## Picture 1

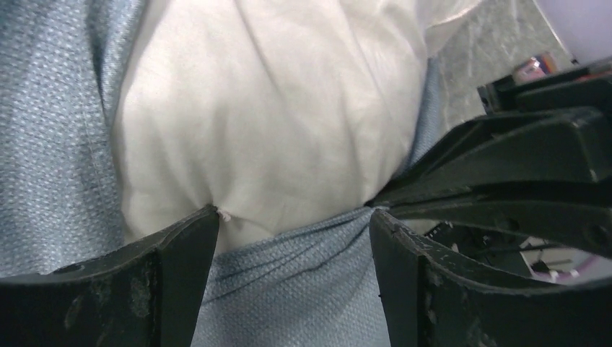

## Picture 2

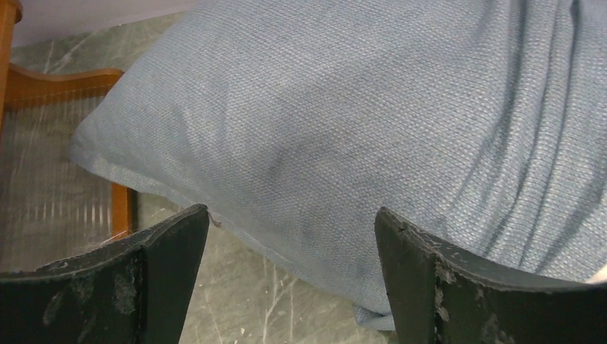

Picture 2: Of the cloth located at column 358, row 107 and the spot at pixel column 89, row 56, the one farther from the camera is the spot at pixel column 89, row 56.
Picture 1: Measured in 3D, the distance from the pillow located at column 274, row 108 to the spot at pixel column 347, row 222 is 7.4 cm.
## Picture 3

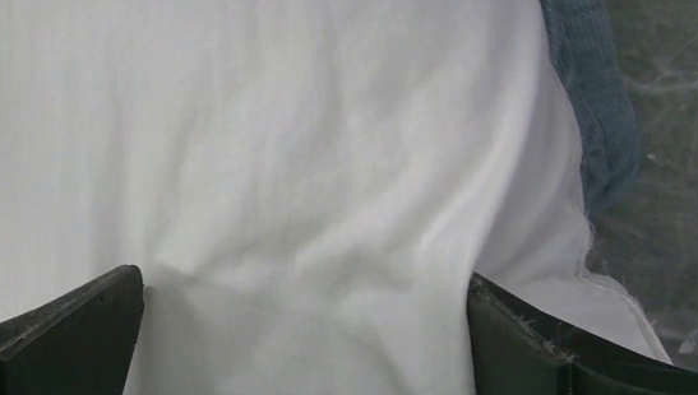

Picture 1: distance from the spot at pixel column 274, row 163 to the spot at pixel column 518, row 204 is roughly 10.3 cm
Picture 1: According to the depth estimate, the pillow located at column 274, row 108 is 12.7 cm from the camera.
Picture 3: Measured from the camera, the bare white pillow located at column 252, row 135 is 15.3 cm away.
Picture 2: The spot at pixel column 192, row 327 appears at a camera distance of 35.1 cm.
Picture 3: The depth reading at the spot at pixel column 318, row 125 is 15.2 cm.
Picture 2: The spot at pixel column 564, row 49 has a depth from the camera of 18.3 cm.
